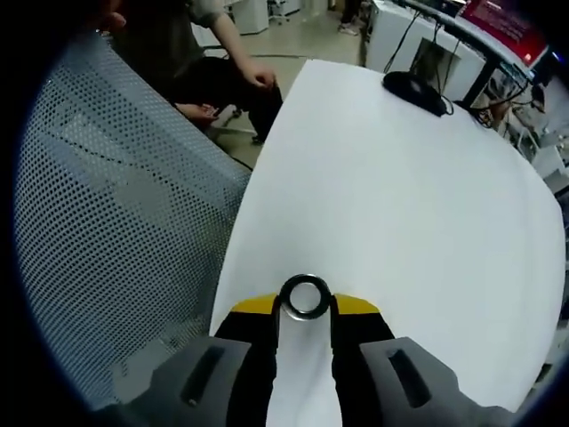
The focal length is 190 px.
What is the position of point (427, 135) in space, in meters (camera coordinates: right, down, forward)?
(0.181, -0.108, 0.196)

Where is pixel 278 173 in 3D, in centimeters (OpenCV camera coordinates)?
(-1.7, -4.0, 18.4)

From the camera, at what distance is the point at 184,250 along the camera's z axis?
14.8cm

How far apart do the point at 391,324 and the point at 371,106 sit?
261 millimetres

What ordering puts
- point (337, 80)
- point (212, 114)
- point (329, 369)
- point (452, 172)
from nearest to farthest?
point (329, 369) → point (452, 172) → point (337, 80) → point (212, 114)

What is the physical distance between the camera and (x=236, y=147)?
117.8 centimetres

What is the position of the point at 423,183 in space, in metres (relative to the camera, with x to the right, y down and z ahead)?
(0.144, -0.034, 0.175)

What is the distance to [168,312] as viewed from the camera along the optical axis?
136 mm

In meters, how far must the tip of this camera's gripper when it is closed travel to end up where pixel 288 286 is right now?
0.018

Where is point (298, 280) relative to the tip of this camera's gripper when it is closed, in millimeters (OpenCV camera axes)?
(-9, -4, 11)

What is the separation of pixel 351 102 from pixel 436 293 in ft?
0.827

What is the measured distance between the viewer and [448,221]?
16.0 centimetres

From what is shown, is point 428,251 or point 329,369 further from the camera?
point 428,251

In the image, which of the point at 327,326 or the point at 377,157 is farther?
the point at 377,157

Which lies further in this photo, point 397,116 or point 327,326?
point 397,116

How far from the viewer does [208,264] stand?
0.569 ft

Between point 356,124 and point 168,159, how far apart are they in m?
0.202

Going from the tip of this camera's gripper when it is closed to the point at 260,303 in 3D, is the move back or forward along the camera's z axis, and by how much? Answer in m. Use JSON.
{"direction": "back", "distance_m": 0.035}

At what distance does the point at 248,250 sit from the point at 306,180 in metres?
0.086

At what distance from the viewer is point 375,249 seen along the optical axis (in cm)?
15.7

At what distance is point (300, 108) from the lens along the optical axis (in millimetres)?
214

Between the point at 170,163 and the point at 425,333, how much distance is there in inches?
10.93

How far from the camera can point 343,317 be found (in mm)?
79

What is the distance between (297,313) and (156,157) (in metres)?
0.159

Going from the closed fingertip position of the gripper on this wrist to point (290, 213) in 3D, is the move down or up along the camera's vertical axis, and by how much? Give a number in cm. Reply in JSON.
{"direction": "up", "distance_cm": 5.6}

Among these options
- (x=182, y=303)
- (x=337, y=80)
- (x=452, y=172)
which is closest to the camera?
(x=182, y=303)

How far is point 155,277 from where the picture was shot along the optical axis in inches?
4.86
